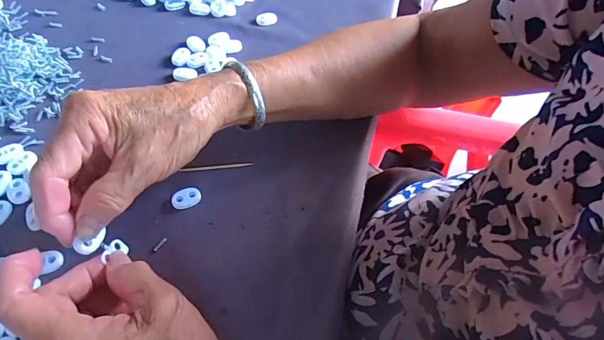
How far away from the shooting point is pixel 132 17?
0.440 m

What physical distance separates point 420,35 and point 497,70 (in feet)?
0.233

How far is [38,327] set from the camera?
185 millimetres

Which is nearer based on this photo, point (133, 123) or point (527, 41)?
point (133, 123)

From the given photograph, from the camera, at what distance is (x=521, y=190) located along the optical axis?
0.786 feet

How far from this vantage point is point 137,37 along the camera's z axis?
0.423 metres

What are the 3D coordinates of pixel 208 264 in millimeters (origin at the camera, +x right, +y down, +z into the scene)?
(-68, 69, 292)

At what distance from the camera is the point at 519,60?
0.966ft

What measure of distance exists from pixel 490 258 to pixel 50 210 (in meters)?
0.243

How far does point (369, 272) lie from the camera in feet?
1.000

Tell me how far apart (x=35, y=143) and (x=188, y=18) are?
20.5cm

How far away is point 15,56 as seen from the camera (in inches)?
14.65

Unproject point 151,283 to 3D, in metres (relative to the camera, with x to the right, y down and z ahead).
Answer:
(-0.084, 0.063, 0.222)

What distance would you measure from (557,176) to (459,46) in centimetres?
16.7

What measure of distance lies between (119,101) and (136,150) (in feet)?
0.100

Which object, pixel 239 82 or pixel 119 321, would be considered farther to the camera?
pixel 239 82

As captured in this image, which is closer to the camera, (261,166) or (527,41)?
(527,41)

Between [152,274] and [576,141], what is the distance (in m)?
0.243

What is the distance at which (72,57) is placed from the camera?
1.301 feet

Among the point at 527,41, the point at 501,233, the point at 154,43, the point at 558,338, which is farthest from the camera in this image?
the point at 154,43

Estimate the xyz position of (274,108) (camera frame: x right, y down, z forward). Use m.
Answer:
(-0.021, -0.047, 0.307)

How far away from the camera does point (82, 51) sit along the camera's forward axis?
0.402 metres

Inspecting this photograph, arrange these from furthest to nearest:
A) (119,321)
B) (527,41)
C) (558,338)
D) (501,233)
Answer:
(527,41), (501,233), (119,321), (558,338)
